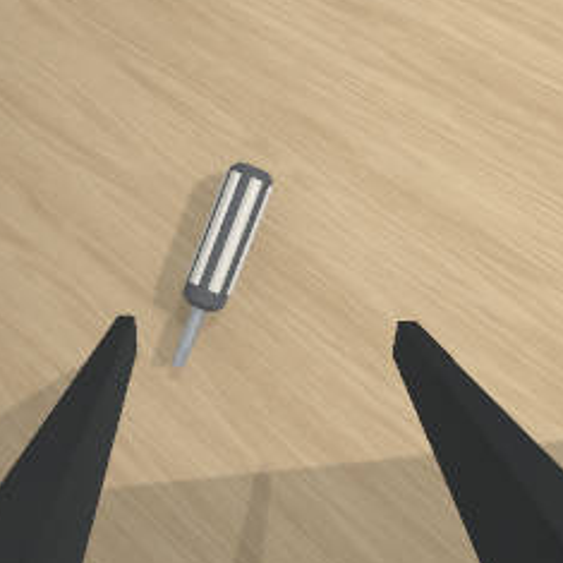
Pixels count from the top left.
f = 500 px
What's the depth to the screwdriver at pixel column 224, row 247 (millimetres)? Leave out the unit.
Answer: 217
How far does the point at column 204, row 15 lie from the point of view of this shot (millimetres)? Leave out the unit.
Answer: 238
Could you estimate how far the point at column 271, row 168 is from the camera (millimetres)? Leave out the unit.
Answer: 233
